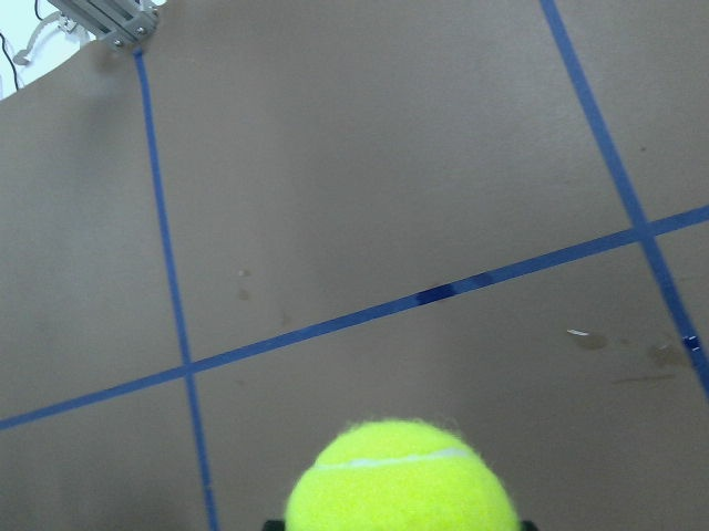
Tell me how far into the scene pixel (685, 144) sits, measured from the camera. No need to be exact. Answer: Roughly 36 cm from the viewpoint.
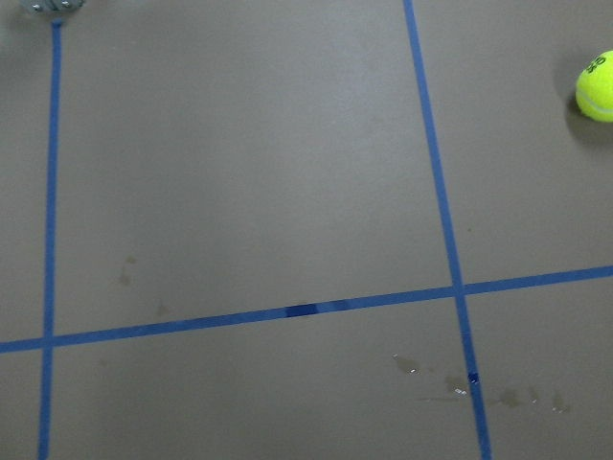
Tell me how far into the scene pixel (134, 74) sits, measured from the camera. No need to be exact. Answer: Roughly 47 cm from the viewpoint.
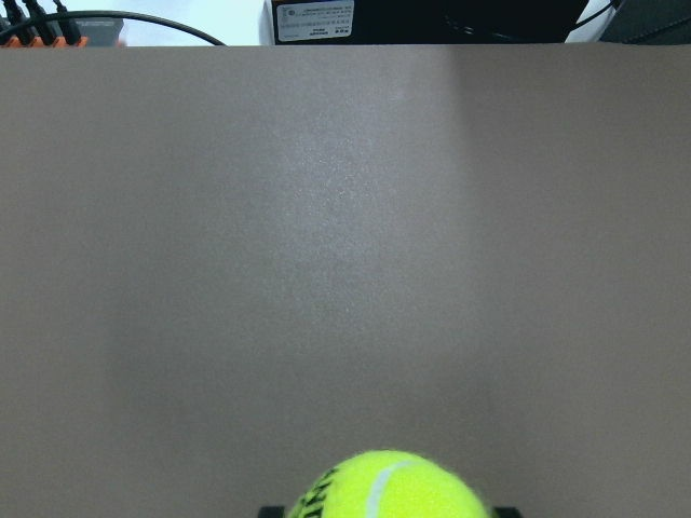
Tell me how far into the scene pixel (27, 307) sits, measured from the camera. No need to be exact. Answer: Roughly 20 cm from the viewpoint.
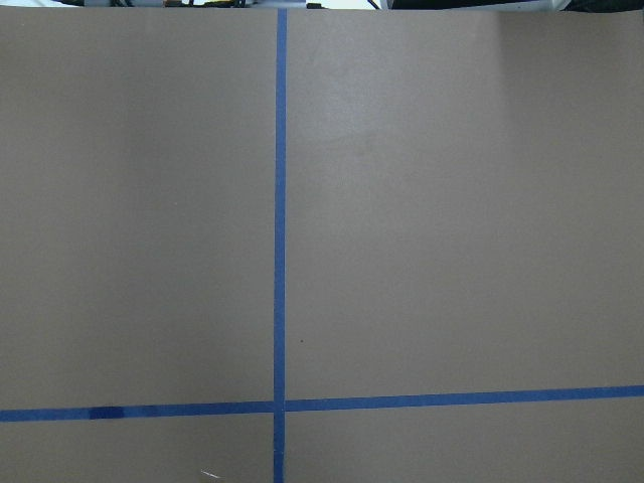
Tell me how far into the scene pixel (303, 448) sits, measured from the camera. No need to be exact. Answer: Roughly 41 cm from the viewpoint.
